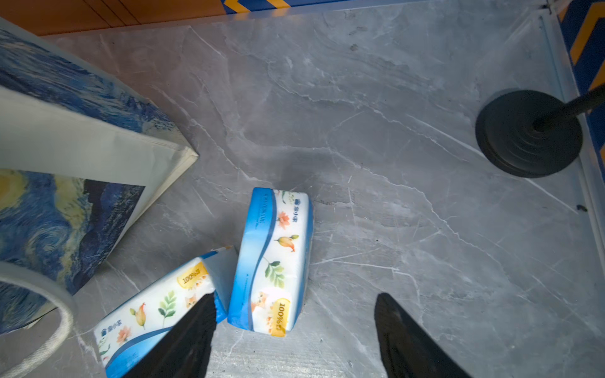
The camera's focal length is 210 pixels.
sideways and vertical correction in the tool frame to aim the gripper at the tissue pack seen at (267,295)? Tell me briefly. Go 2.9 cm left and 9.5 cm down.
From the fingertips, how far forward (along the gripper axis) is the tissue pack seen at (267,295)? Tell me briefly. Something like 7.8 cm.
